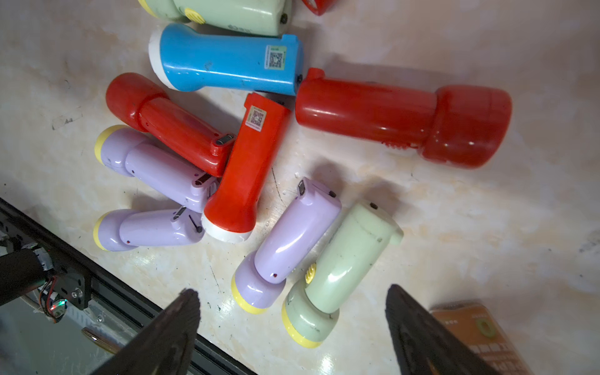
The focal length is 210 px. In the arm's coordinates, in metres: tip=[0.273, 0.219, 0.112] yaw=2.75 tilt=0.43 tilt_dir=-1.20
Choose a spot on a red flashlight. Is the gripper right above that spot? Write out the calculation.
Red flashlight: pixel (403, 119)
Where the gripper would land: (322, 234)
Offset right in the picture ~ 0.049 m
Offset up in the picture ~ 0.080 m
Picture right, in the arm's axes = (cos(yaw), sin(yaw)) = (cos(2.75), sin(2.75)) = (-0.924, 0.382)
Picture up, in the arm's axes = (-sin(yaw), cos(yaw)) = (-0.382, -0.924)
Move = offset right * picture right + offset up * picture up = 0.049 * (-0.924, 0.382) + 0.080 * (-0.382, -0.924) = (-0.076, -0.055) m
New position = tip + move = (0.273, 0.219) + (-0.076, -0.055) = (0.197, 0.164) m
Length of the move = sqrt((-0.076)**2 + (-0.055)**2) = 0.094 m
Lined up (within 0.02 m)? 0.094 >= 0.02, so no
